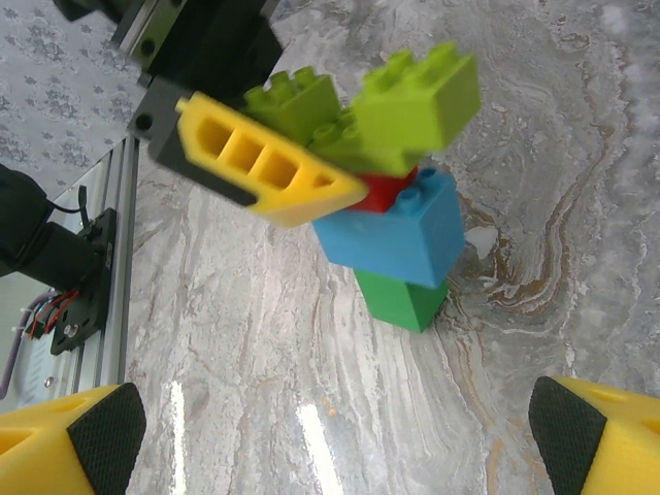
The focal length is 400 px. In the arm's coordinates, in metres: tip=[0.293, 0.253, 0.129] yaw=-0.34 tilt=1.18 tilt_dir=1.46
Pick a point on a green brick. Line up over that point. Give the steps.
Green brick: pixel (404, 294)
Going straight down, the gripper lands at: (463, 475)
Offset right in the image: about -0.001 m
Offset up in the image: about 0.070 m
Image right, in the arm's axes = (cos(yaw), sin(yaw)) = (cos(-0.34), sin(-0.34)) = (0.943, -0.333)
Image up, in the arm's axes = (-sin(yaw), cos(yaw)) = (0.333, 0.943)
Move = offset right * image right + offset up * image up = -0.001 * (0.943, -0.333) + 0.070 * (0.333, 0.943) = (0.022, 0.066) m
Goal = tip + move = (0.293, 0.253) + (0.022, 0.066) = (0.315, 0.319) m
Length of the move = sqrt(0.022^2 + 0.066^2) = 0.070 m
Lined up to begin with (within 0.02 m)? 0.070 >= 0.02, so no
